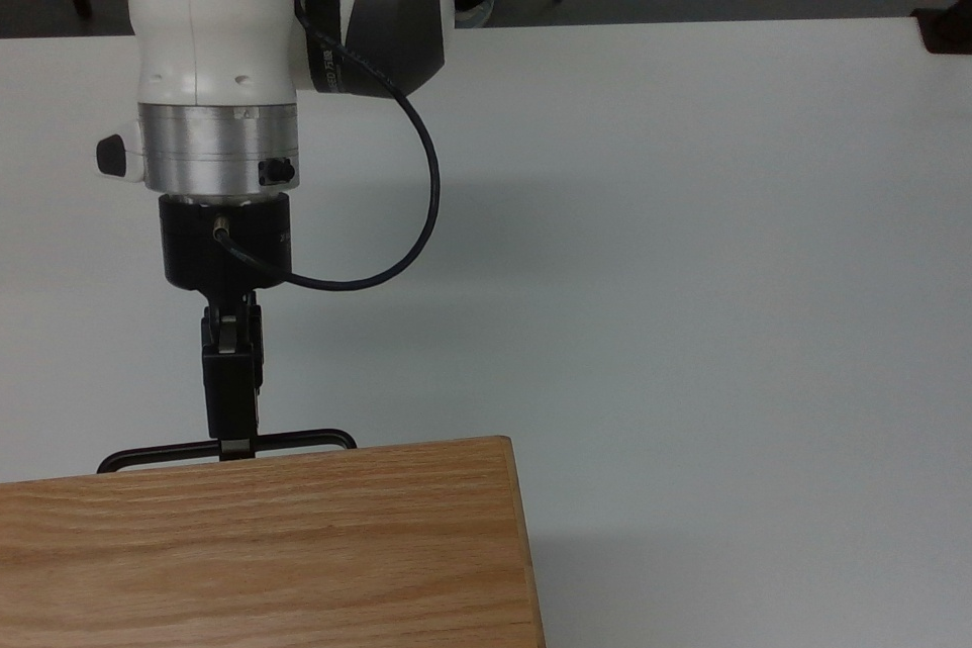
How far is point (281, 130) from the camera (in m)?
0.495
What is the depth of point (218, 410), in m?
0.530
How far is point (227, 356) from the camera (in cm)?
48.8
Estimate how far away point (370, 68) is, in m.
0.549
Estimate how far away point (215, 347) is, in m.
0.488
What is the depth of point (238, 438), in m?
0.533
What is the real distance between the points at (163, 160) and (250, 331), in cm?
11.1
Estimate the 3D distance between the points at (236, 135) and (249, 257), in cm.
6.7
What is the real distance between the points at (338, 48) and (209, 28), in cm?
10.2
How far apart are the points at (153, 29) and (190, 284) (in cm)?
13.5
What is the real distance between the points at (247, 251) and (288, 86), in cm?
9.4
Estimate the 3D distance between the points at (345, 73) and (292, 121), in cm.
7.3
